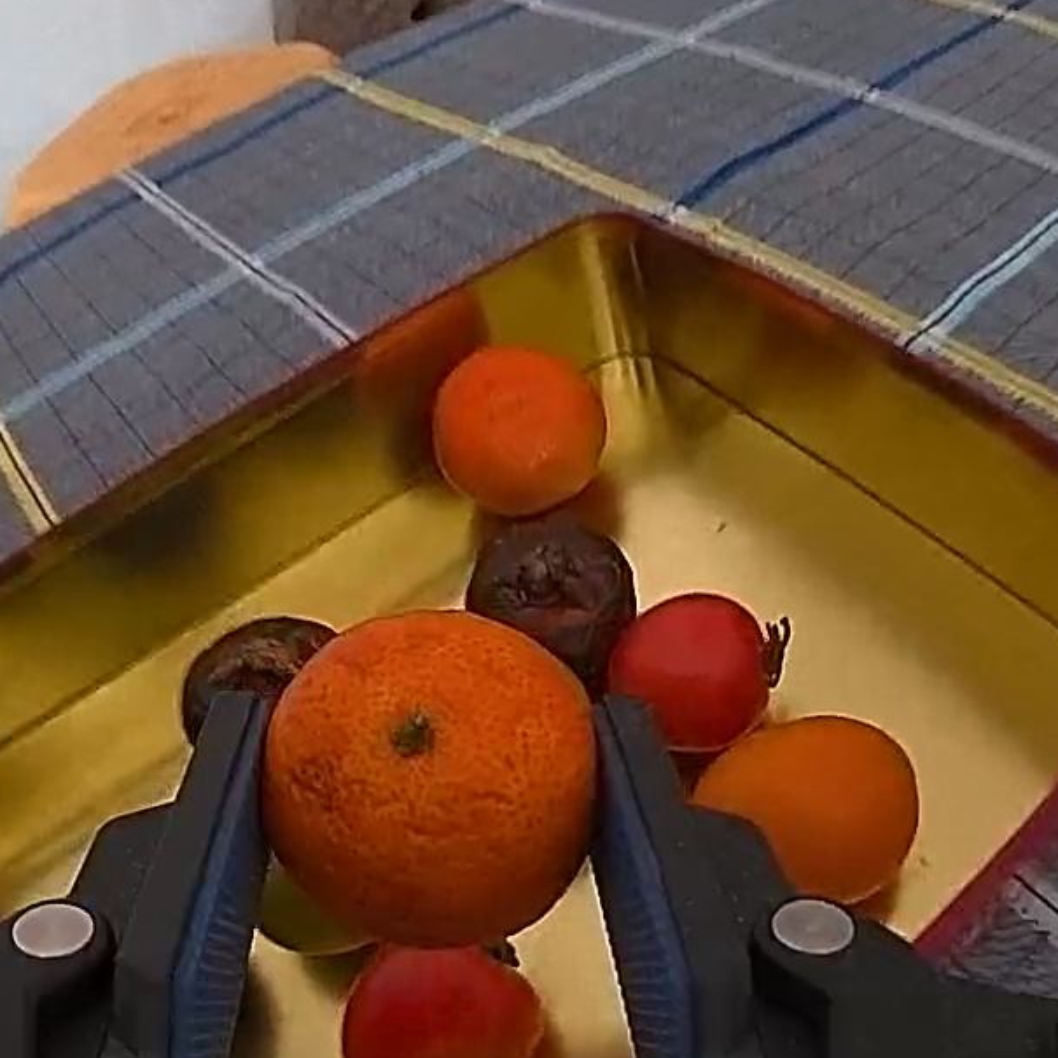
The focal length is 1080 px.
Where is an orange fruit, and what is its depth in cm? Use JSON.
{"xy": [427, 794], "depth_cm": 10.0}
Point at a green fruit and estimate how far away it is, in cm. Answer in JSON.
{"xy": [301, 938], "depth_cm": 18.1}
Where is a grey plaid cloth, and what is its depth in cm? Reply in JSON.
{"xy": [873, 109], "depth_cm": 36.5}
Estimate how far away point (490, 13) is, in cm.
51.9
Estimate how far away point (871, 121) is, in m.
0.359
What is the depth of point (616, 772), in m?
0.103
